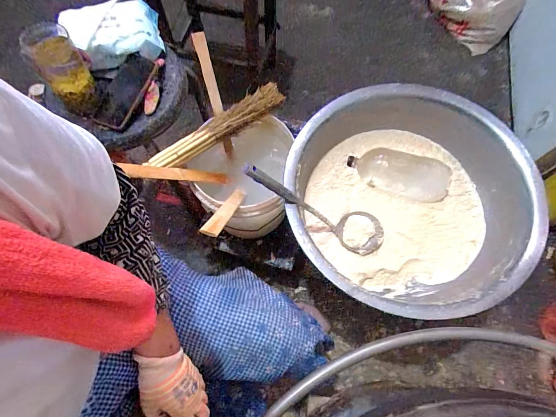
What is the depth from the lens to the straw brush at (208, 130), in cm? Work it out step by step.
Opposite edges: (154, 167), (279, 90)
Real size parallel to the image plane ≈ 31.8 cm
Size in pixels = √((279 − 154)² + (167 − 90)²) = 147 px
Focal length ≈ 310 px
Distance = focal length × real size ÷ size in pixels = 310 × 31.8 ÷ 147 = 67.1 cm
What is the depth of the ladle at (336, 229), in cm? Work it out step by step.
Opposite edges: (245, 174), (383, 230)
Real size parallel to the image plane ≈ 32.2 cm
Size in pixels = √((383 − 245)² + (230 − 174)²) = 149 px
Distance = focal length × real size ÷ size in pixels = 310 × 32.2 ÷ 149 = 67.0 cm
